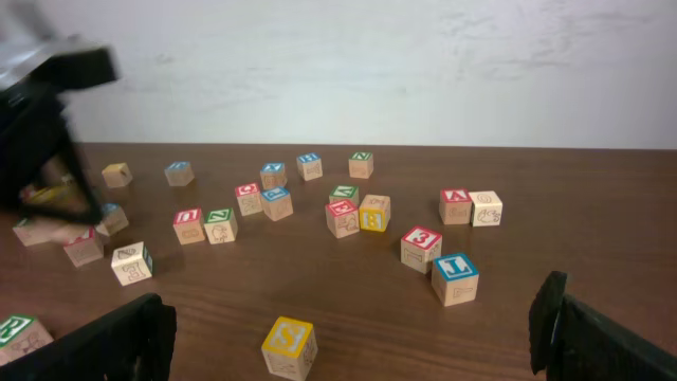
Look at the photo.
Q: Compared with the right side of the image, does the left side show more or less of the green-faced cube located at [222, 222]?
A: More.
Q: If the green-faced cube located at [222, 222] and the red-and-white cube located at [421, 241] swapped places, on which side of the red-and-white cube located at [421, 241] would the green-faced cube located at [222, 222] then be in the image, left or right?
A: Right.
